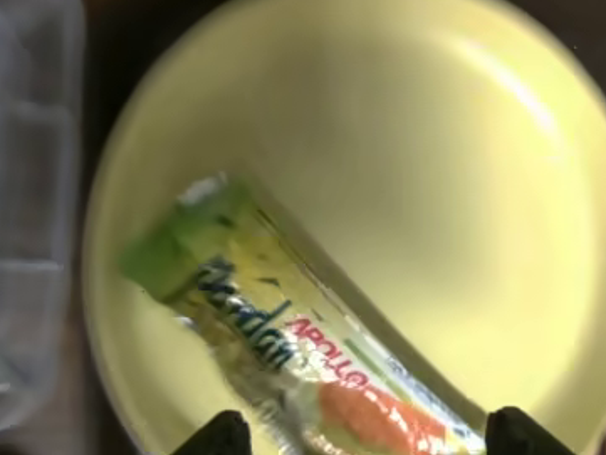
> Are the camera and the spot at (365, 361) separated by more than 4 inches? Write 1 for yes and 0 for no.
1
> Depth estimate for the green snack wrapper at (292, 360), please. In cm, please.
16.9 centimetres
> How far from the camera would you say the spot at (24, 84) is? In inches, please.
6.5 inches
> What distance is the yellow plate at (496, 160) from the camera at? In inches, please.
7.6 inches
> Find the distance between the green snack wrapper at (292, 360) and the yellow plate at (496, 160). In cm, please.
10.1 centimetres
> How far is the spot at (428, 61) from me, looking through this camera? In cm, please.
18.5 centimetres
